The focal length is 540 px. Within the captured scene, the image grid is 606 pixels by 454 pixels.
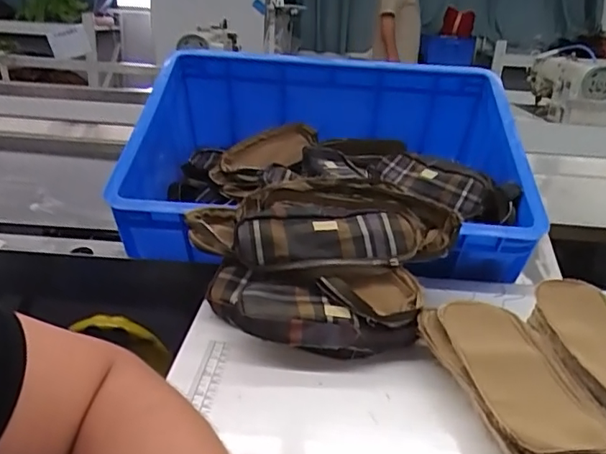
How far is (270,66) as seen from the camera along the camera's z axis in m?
0.810

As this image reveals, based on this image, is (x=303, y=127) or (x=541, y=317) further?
(x=303, y=127)

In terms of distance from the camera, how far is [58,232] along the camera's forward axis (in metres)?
0.833

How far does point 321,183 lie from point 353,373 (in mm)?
228

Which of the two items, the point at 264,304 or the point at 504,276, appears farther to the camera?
the point at 504,276

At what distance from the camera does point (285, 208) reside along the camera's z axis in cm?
56.6

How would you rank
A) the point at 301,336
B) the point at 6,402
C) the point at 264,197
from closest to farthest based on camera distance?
the point at 6,402 → the point at 301,336 → the point at 264,197

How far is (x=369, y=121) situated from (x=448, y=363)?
1.835 ft

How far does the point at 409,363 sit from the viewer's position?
19.27 inches

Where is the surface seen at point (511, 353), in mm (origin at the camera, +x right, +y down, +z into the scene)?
(174, 106, 448)

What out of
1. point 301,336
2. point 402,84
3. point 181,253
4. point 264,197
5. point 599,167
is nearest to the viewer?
point 301,336

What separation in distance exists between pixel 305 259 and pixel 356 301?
6.5 cm

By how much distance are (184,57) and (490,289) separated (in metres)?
0.581

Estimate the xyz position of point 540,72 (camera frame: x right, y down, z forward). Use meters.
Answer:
(0.935, -0.611, 2.114)

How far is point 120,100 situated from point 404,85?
49.1cm

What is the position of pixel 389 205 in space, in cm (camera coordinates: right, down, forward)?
(9.4, -2.3, 58.3)

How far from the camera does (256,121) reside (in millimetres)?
911

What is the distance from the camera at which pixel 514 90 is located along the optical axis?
7.926 feet

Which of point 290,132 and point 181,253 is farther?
point 290,132

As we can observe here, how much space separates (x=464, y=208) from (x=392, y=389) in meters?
0.322

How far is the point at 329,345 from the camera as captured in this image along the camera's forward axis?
0.470 metres

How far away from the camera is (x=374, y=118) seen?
0.910m

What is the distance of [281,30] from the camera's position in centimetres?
158.2
